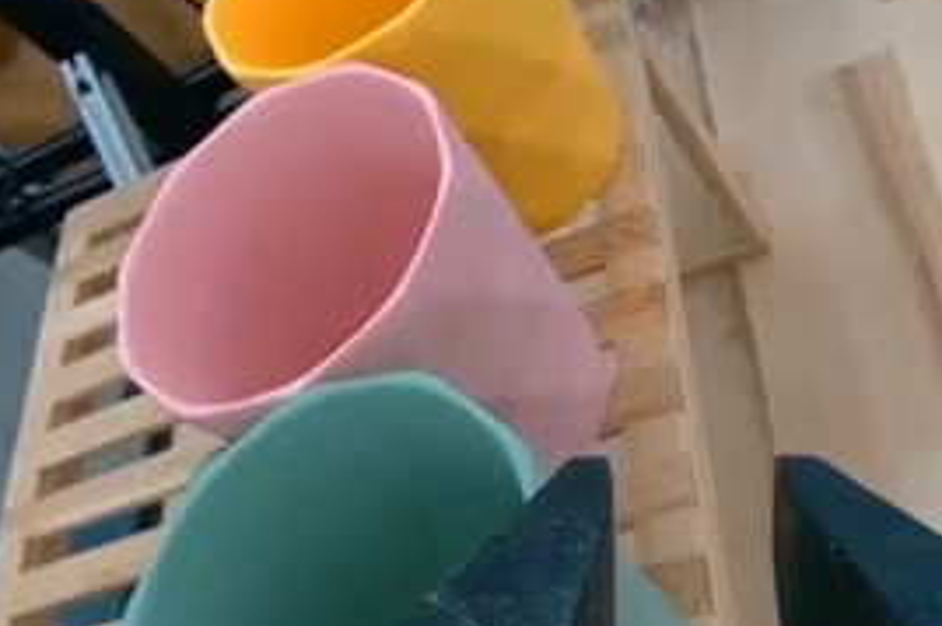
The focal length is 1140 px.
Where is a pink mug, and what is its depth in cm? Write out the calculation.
Location: (337, 260)
Edge pixels: (139, 235), (560, 282)
Size in pixels = sqrt((560 - 139)^2 + (282 - 235)^2) = 424 px
Actual size ≈ 9.8 cm
Distance from the camera = focal length * actual size / size in pixels = 1140 * 9.8 / 424 = 26.3 cm
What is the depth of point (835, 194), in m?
0.51
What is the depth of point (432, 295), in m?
0.23
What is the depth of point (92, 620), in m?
0.35
